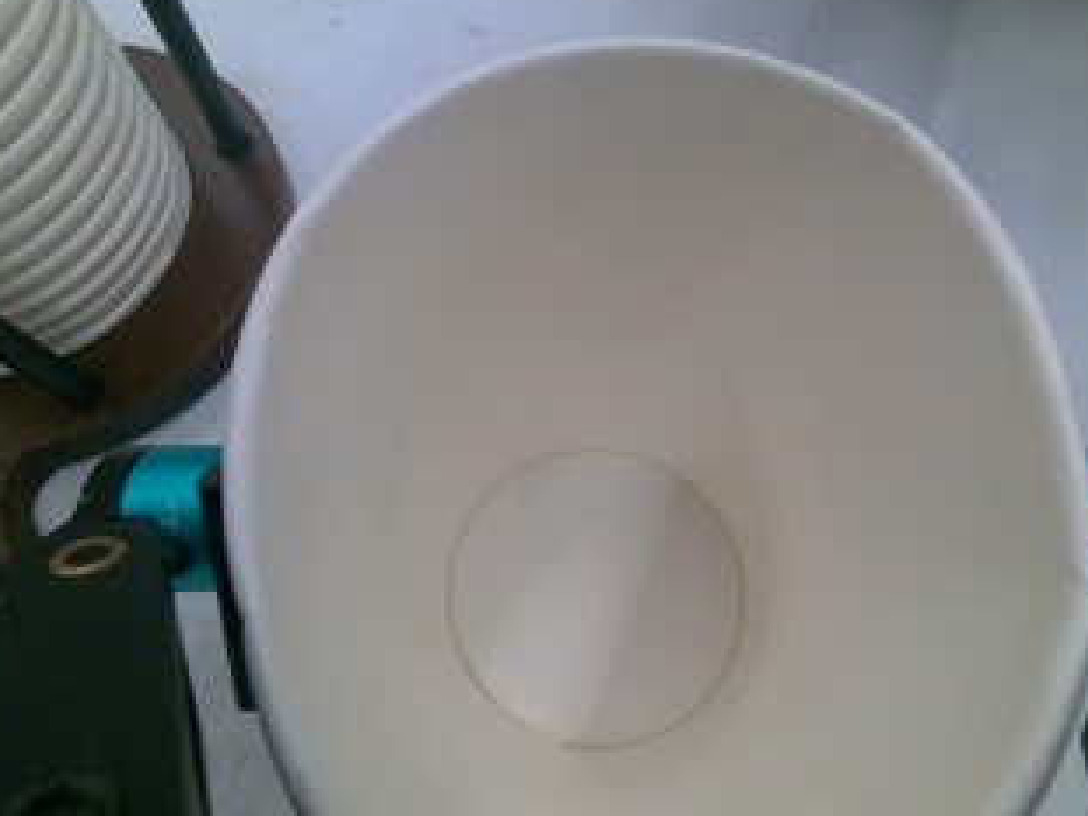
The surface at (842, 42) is 0 mm above the work surface.
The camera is 139 mm above the work surface.
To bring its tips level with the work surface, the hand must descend 32 mm.
